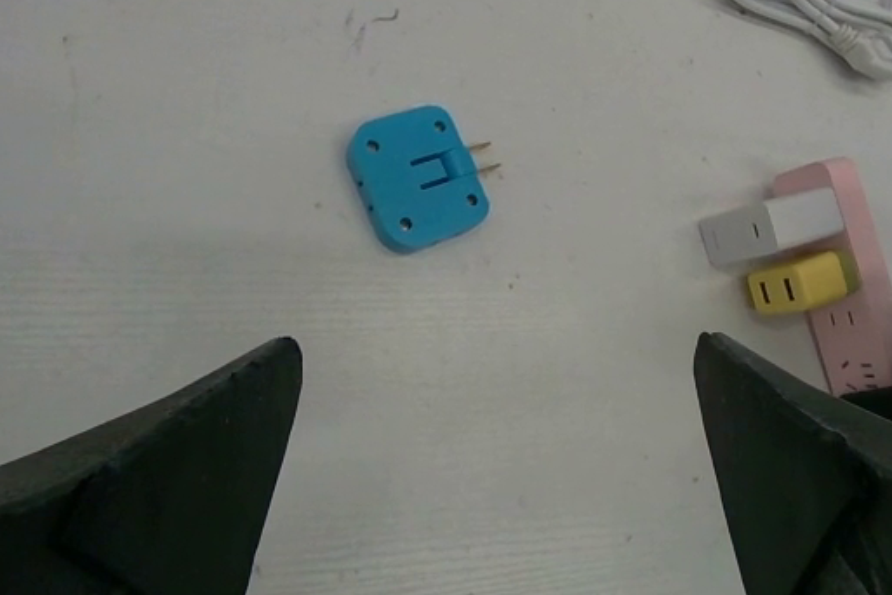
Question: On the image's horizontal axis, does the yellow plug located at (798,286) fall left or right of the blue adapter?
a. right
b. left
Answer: a. right

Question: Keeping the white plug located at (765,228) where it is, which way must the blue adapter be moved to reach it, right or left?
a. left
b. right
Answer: b. right

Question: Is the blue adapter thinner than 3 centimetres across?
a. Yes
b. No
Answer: b. No

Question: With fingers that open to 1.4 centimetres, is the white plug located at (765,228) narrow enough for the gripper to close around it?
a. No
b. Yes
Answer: a. No

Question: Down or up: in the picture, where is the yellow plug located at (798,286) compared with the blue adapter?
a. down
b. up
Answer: a. down

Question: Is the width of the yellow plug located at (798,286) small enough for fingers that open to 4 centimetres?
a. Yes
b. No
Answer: a. Yes

